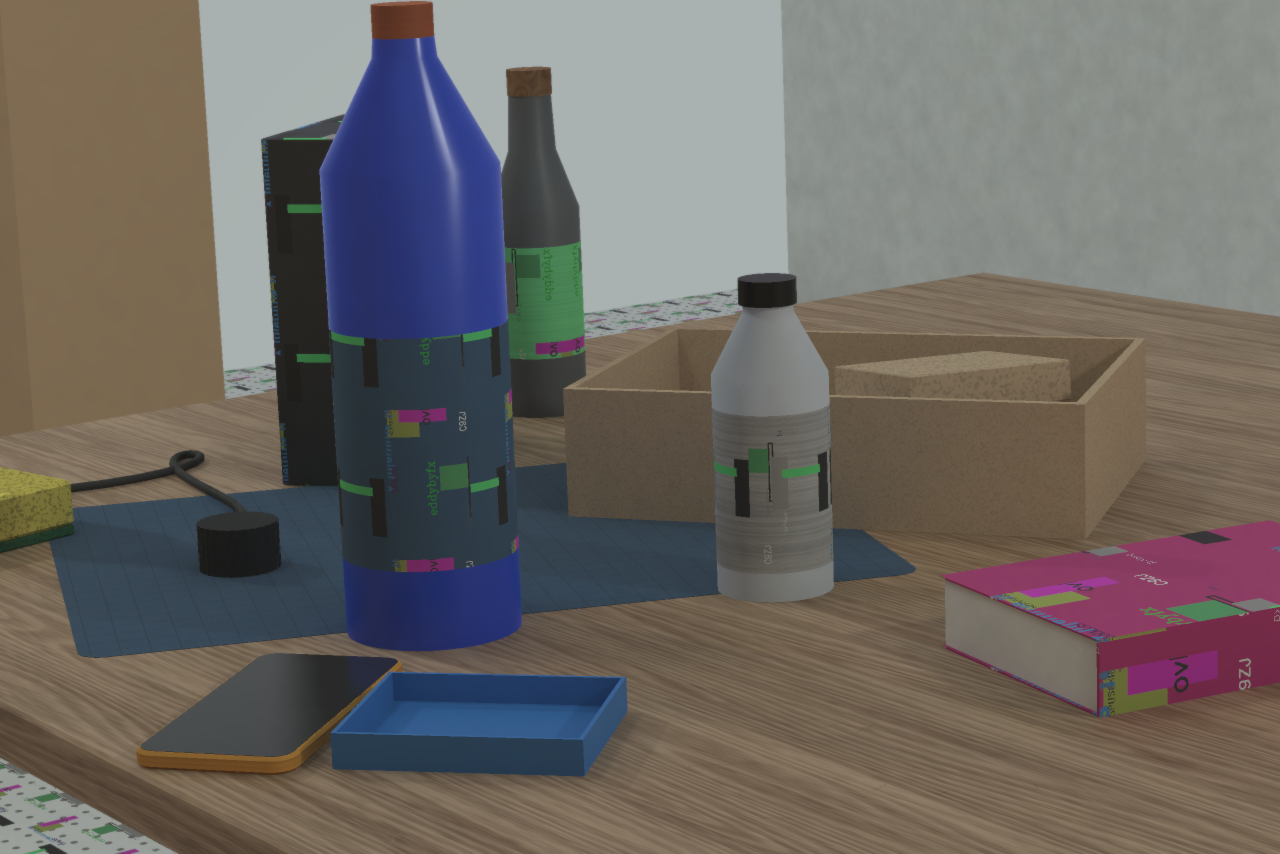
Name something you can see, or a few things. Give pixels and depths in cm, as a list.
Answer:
- phone [266,715]: 132.7 cm

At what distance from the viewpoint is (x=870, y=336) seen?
183.4 cm

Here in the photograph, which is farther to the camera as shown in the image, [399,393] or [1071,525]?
[1071,525]

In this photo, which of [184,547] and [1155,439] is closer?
[184,547]

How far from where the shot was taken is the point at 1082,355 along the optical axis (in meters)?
1.79

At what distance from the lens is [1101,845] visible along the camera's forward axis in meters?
1.15

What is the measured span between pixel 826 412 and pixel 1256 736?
324mm

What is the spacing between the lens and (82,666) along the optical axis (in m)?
1.45

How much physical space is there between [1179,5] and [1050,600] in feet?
15.66

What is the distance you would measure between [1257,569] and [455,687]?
384mm

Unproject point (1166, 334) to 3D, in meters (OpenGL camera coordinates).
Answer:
(0.392, 0.069, -2.206)

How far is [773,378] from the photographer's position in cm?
149.0

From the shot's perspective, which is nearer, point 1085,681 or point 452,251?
point 1085,681

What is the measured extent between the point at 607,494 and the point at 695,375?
0.20 m

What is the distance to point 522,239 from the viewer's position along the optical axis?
1.97 meters

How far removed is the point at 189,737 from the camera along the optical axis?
1.30 m

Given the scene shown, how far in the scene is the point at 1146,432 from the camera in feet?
6.15

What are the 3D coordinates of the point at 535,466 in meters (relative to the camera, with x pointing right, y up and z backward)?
(-0.065, -0.025, -1.843)
